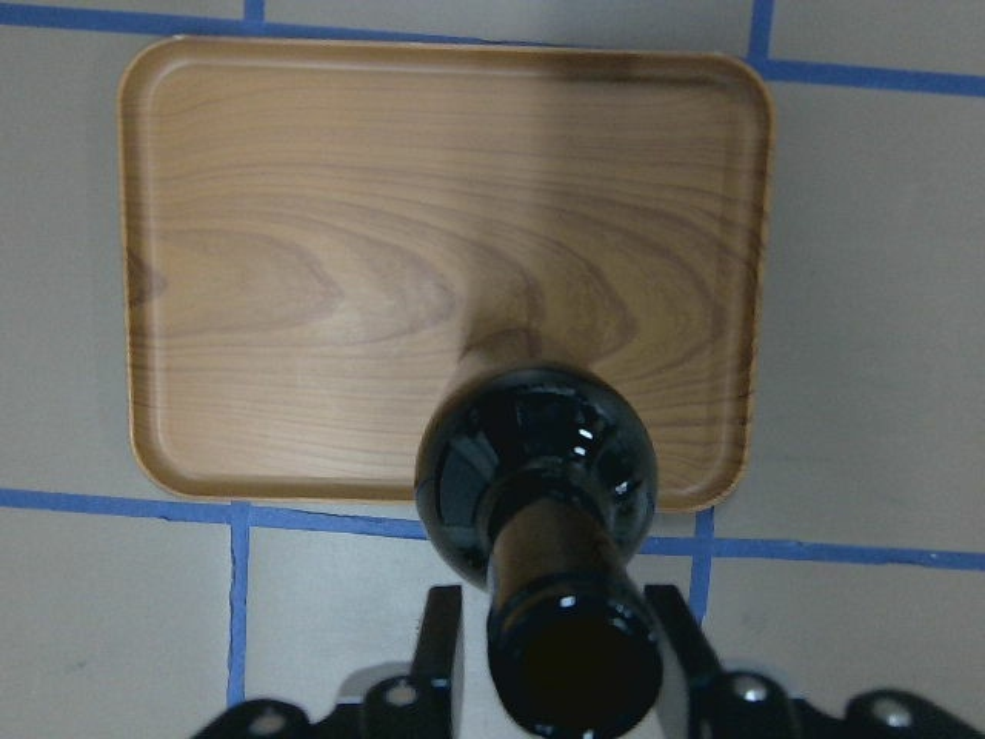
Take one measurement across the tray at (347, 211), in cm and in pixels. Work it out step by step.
Actual span ≈ 31.5 cm
Opposite edges: (126, 264), (758, 283)
Span in pixels = √((758 - 126)² + (283 - 264)²) = 632 px
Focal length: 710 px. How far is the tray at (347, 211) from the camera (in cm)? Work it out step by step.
Distance from the camera = focal length · actual span / span in pixels = 710 · 31.5 / 632 = 35.4 cm
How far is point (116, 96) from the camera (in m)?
0.344
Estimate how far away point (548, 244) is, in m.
0.352
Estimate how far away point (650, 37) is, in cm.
34.2
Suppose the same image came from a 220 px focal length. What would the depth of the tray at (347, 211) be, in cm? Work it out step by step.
Distance from the camera = focal length · actual span / span in pixels = 220 · 31.5 / 632 = 11.0 cm
